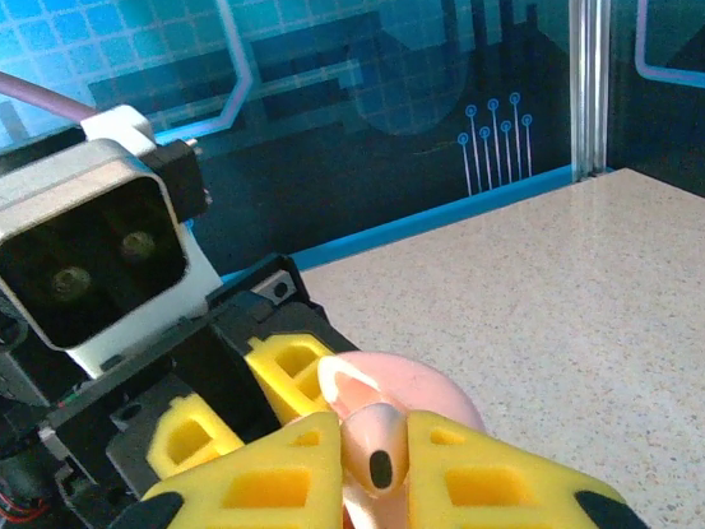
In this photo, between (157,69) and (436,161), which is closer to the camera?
(157,69)

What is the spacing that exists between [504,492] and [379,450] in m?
0.021

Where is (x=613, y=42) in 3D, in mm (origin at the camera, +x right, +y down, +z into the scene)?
(384, -326, 709)

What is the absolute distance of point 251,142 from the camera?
690 mm

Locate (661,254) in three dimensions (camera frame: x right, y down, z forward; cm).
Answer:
(35.1, -1.2, 55.3)

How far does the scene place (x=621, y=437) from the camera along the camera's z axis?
14.67 inches

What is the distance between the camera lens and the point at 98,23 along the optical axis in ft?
1.924

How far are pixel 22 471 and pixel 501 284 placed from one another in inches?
19.10

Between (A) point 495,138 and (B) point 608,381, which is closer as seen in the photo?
(B) point 608,381

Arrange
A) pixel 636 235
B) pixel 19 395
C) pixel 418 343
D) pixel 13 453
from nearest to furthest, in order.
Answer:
pixel 19 395 → pixel 13 453 → pixel 418 343 → pixel 636 235

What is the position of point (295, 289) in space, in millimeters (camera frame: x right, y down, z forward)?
(-22, 10, 193)

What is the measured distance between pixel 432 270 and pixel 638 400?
285 mm

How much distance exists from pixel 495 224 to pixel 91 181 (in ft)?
2.080

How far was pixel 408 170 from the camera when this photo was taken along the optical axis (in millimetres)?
766

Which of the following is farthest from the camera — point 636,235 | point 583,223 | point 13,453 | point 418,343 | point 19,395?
point 583,223

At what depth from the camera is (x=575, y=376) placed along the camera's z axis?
0.433 meters

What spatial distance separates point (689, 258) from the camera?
53.7cm

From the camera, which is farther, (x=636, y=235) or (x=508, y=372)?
(x=636, y=235)

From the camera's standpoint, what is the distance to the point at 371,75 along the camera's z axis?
0.690 meters

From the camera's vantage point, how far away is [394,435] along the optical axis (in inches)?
3.27

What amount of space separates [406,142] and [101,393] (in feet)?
2.154

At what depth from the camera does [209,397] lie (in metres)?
0.166

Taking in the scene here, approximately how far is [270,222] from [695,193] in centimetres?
59.3
